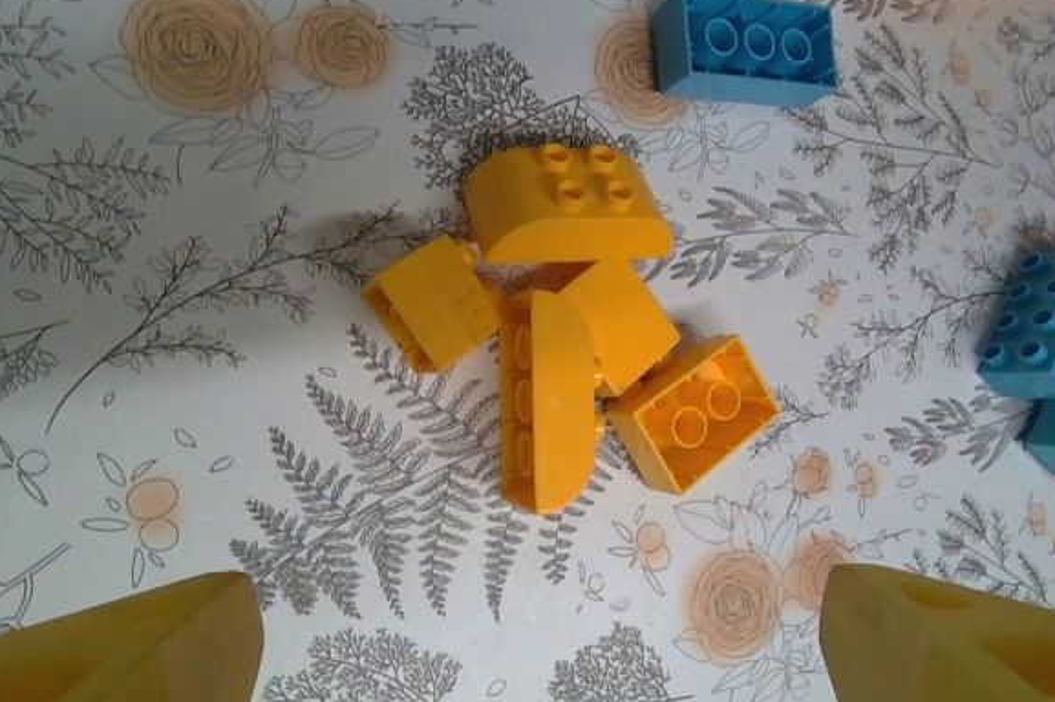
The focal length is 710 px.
- the yellow lego at (551, 202) physical width: 34 mm
- max dimension of the yellow lego at (551, 202): 58 mm
- distant one of the yellow lego at (551, 202), the blue rectangular plastic brick at (726, 44): the blue rectangular plastic brick
